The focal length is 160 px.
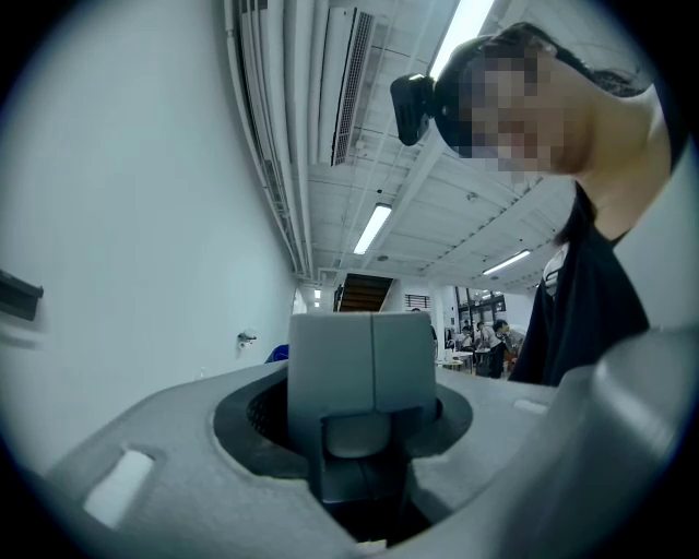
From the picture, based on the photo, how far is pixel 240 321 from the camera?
1505 millimetres

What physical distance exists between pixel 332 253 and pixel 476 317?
451.4 centimetres

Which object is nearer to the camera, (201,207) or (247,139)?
(201,207)

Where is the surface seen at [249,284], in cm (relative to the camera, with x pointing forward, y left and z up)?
(168.3, 103.1, -8.3)

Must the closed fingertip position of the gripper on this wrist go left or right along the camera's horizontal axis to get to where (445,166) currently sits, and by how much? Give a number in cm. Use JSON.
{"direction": "right", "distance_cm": 110.0}

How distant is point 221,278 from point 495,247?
168.53 inches

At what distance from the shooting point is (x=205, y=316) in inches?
37.77

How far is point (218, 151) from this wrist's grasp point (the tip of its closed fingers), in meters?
1.412

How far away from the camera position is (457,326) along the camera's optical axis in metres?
4.064

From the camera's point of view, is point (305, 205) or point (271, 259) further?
point (271, 259)

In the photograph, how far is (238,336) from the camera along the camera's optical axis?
145.3cm

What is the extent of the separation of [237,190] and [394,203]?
177.0 centimetres

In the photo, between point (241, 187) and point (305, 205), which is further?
point (305, 205)

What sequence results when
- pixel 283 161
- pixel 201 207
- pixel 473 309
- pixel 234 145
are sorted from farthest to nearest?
pixel 473 309 → pixel 283 161 → pixel 234 145 → pixel 201 207

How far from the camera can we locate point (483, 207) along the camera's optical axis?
6.051ft

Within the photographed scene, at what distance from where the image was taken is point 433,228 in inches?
96.59

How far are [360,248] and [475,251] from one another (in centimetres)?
242.7

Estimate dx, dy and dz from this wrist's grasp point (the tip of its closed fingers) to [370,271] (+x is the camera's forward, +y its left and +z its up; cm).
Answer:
(369.6, -62.9, 18.4)

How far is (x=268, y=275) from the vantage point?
2239mm

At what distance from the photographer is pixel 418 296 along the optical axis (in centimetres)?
408.9

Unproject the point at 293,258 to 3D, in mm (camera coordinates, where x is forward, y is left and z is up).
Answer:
(3047, 946, 355)

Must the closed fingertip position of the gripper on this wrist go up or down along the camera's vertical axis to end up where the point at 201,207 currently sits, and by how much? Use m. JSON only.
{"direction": "up", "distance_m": 0.485}

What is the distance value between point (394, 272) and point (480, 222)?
2.102 m

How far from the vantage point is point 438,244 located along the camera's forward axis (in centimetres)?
283.1

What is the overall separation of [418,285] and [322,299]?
8.207ft

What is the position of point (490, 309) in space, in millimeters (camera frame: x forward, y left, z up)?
(3614, -4047, -898)

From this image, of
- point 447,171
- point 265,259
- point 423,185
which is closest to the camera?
point 447,171
